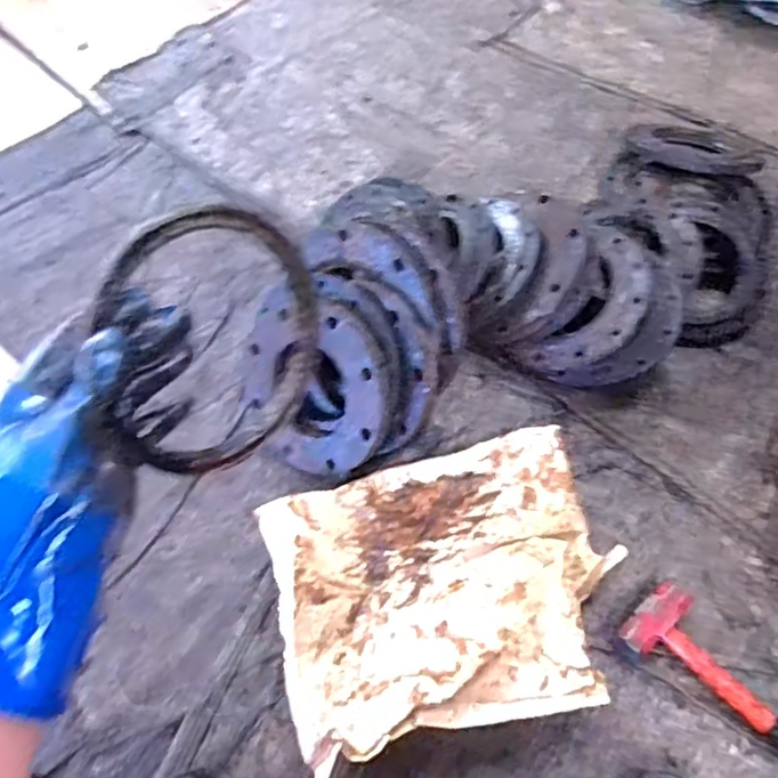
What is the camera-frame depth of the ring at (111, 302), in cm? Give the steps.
Edges: (203, 205), (203, 473)
Actual span across the view ≈ 18.4 cm
Apparent span = 473 - 205 = 268 px
Focal length ≈ 670 px
Depth = focal length * actual span / apparent span = 670 * 18.4 / 268 = 46.0 cm
